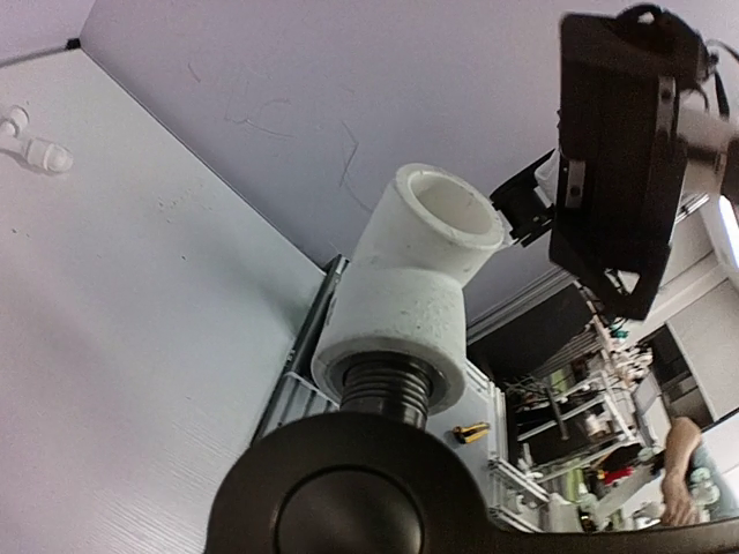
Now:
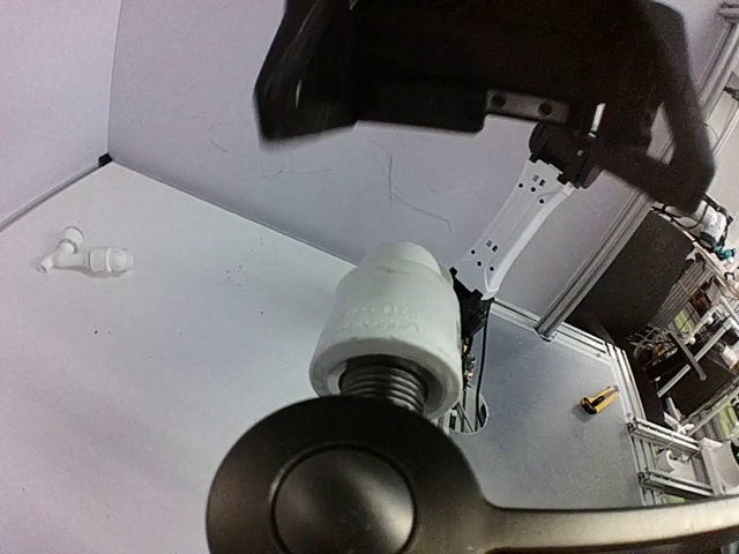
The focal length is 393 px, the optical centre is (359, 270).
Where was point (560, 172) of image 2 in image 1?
[511, 228]
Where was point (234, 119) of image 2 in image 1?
[220, 53]
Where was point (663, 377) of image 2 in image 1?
[526, 425]
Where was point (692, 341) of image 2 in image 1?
[563, 400]
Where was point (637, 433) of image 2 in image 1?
[497, 472]
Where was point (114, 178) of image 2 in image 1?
[77, 67]
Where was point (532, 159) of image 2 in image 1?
[495, 207]
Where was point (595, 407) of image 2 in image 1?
[465, 438]
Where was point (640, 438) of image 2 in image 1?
[498, 476]
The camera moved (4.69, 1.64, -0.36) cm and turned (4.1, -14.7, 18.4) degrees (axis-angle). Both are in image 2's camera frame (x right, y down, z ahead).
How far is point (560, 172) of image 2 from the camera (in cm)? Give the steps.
Same point in image 1: (511, 228)
Lens distortion: too large to triangulate
Depth by eye ≈ 43.1 cm
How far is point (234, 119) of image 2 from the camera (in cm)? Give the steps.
Same point in image 1: (220, 53)
Lens distortion: too large to triangulate
Depth by eye ≈ 66.6 cm
